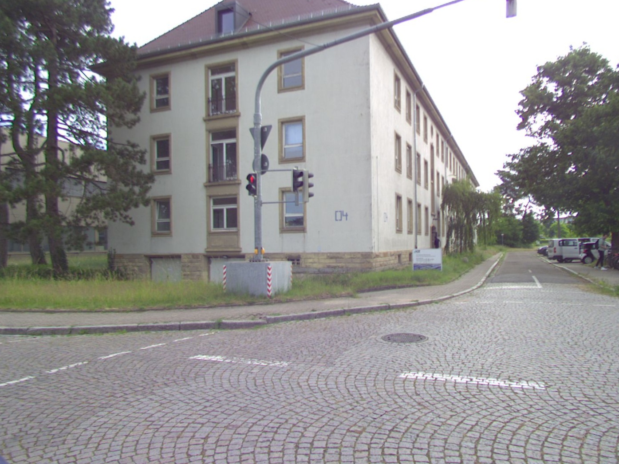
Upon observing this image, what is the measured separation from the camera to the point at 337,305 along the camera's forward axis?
10.9 metres

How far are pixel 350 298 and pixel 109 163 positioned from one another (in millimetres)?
13860

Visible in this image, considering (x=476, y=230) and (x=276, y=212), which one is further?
(x=476, y=230)

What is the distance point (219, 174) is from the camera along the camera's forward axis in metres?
26.5

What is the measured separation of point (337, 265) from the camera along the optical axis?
21.1 meters

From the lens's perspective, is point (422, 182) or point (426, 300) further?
point (422, 182)

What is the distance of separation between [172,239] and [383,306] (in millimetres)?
17478

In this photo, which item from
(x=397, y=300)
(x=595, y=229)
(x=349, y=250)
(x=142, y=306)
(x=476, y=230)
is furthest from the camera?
(x=476, y=230)

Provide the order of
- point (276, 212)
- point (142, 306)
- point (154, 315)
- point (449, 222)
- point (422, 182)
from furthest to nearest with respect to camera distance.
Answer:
point (449, 222), point (422, 182), point (276, 212), point (142, 306), point (154, 315)

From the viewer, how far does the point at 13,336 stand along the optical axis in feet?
29.3

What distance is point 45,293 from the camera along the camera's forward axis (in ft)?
39.1

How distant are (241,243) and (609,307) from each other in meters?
17.5

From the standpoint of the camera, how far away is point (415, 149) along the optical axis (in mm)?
30552

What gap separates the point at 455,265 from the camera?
23.8m

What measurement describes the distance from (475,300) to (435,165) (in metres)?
28.0

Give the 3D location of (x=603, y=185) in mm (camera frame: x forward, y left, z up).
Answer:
(24742, -17154, 2657)

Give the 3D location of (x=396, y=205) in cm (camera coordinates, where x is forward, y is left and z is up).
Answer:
(2593, -520, 153)

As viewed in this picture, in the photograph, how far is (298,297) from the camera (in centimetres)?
1187

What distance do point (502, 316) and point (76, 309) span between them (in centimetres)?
962

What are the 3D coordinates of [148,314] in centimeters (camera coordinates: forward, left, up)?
(1025, 360, -182)

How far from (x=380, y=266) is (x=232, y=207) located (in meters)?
8.50

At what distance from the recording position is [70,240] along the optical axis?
2044 centimetres

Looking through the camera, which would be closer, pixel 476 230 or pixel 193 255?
pixel 193 255
